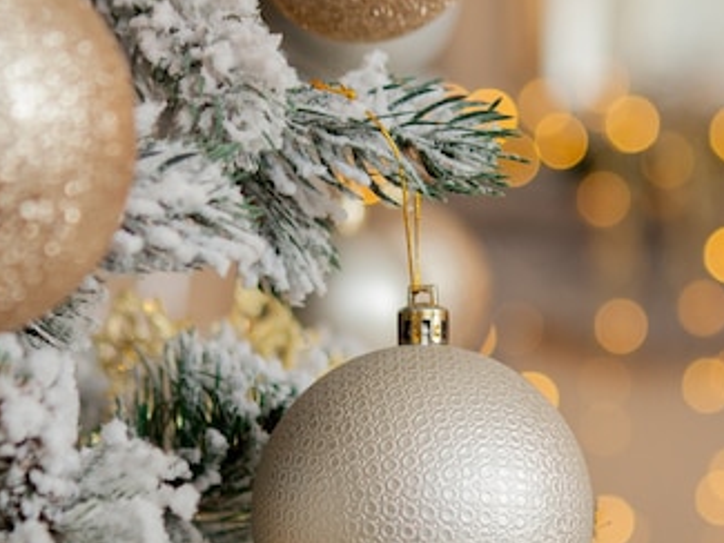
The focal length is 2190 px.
length (the hanging string near (404, 181)) (mm): 49
the ornament hanging loop near (417, 292) length (mm): 58
depth at the hanging string near (404, 181) (mm): 469
